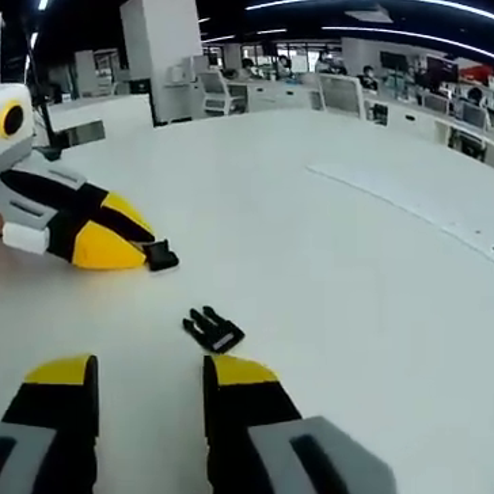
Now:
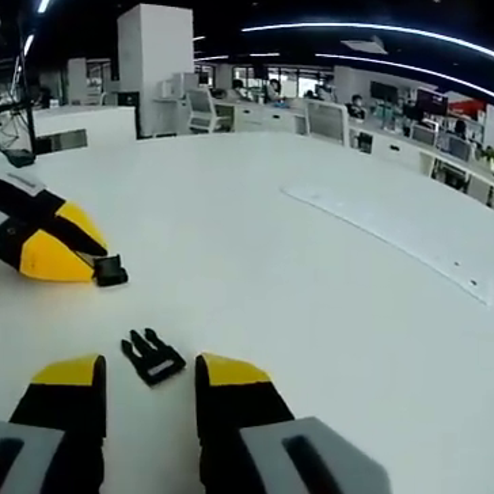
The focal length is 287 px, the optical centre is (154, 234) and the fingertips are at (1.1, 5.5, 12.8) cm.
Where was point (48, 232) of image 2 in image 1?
[98, 223]
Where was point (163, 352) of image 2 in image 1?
[224, 327]
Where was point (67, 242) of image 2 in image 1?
[117, 231]
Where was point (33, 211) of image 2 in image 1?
[79, 203]
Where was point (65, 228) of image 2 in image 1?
[113, 218]
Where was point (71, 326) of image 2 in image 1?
[126, 311]
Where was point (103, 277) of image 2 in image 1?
[154, 262]
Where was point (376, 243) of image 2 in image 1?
[400, 216]
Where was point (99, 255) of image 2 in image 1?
[148, 241]
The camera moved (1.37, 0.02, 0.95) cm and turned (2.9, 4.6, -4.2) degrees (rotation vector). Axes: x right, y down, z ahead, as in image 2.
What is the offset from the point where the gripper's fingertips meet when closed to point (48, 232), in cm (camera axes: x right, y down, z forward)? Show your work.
Match in image 1: (98, 223)
Lens distortion: too large to triangulate
Depth ~ 19.0 cm
Right of the camera ~ -7.4 cm
Down from the camera ~ -0.1 cm
From the fingertips = (right, down, depth) - fingertips = (-7.4, -0.1, 19.0) - (1.1, 5.5, 12.8) = (-8.5, -5.6, 6.2) cm
Between the fingers? no
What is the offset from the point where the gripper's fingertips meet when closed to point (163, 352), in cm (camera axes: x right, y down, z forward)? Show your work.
Match in image 1: (224, 327)
Lens distortion: too large to triangulate
Depth ~ 13.3 cm
Right of the camera ~ 0.5 cm
Down from the camera ~ 5.8 cm
From the fingertips = (right, down, depth) - fingertips = (0.5, 5.8, 13.3) - (1.1, 5.5, 12.8) = (-0.6, 0.3, 0.5) cm
Between the fingers? maybe
